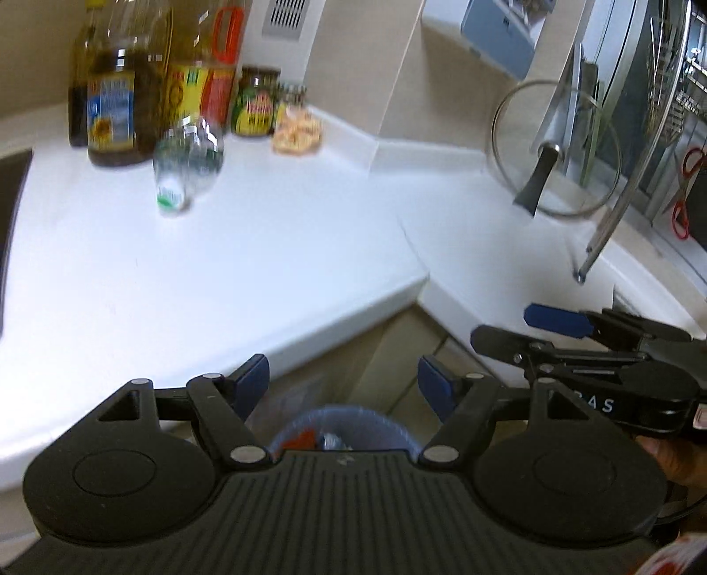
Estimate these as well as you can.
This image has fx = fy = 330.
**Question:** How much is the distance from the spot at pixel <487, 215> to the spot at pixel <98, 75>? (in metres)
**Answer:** ~0.622 m

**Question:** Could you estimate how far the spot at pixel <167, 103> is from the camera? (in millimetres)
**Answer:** ~399 mm

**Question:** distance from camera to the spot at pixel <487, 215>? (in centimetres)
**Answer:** ~53.6 cm

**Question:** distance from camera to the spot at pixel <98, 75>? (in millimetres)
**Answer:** ~246 mm

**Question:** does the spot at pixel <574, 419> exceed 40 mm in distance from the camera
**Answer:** yep

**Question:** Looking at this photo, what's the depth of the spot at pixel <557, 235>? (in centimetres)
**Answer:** ~61.0 cm

